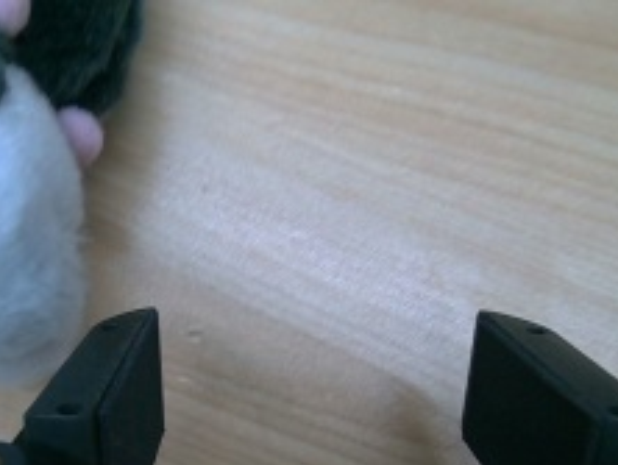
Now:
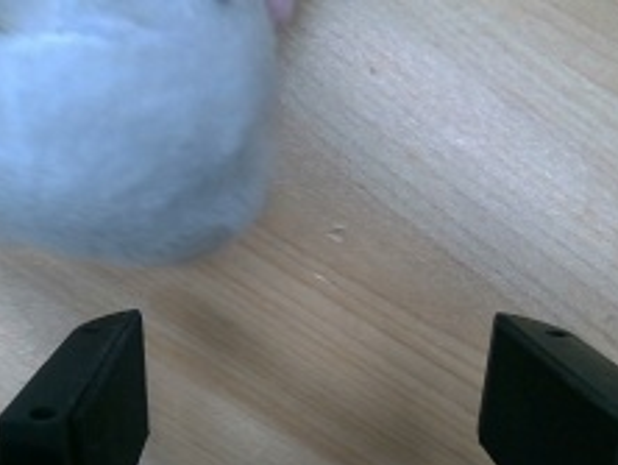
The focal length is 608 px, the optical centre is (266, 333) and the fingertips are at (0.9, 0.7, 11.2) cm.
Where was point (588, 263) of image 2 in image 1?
[447, 320]
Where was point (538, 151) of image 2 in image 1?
[371, 230]
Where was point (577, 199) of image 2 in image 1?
[420, 264]
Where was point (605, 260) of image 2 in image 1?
[462, 314]
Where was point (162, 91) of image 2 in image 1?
out of view
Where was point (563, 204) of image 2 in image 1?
[408, 271]
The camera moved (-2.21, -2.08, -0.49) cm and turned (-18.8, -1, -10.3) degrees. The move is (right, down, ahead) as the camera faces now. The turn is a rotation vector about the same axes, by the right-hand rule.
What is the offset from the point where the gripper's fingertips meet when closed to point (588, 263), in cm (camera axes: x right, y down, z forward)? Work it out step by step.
Match in image 1: (447, 320)
Lens distortion: small
Without the rotation = (447, 320) rotated by (18.8, 1, 10.3) degrees = (487, 149)
Parallax in y = 149 − 263 = -114 px
Pixels from centre = 149 − 333 = -184 px
Depth = (focal length × move down − pixels from centre × move ahead) / parallax = (608 × (-2.08) − (-184) × (-0.49)) / (-114) = (-1264.64 − 90.16) / (-114) = -1354.8 / (-114) = 11.9 cm
Right of the camera = (x − centre x) × depth / focal length = (588 − 266) × 11.9 / 608 = 6.3 cm
Down from the camera = (y − centre y) × depth / focal length = (263 − 333) × 11.9 / 608 = -1.4 cm
From the fingertips = (right, down, depth) − fingertips = (6.3, -1.4, 11.9) − (0.9, 0.7, 11.2) = (5.4, -2.1, 0.7) cm
If I closed now, would that point be between the fingertips? no
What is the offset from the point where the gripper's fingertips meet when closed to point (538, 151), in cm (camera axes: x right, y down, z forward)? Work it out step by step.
Match in image 1: (371, 230)
Lens distortion: small
Without the rotation = (371, 230) rotated by (18.8, 1, 10.3) degrees = (433, 30)
Parallax in y = 30 − 151 = -121 px
Pixels from centre = 30 − 333 = -303 px
Depth = (focal length × move down − pixels from centre × move ahead) / parallax = (608 × (-2.08) − (-303) × (-0.49)) / (-121) = (-1264.64 − 148.47) / (-121) = -1413.11 / (-121) = 11.7 cm
Right of the camera = (x − centre x) × depth / focal length = (538 − 266) × 11.7 / 608 = 5.2 cm
Down from the camera = (y − centre y) × depth / focal length = (151 − 333) × 11.7 / 608 = -3.5 cm
From the fingertips = (right, down, depth) − fingertips = (5.2, -3.5, 11.7) − (0.9, 0.7, 11.2) = (4.3, -4.2, 0.5) cm
If I closed now, would that point be between the fingertips? no
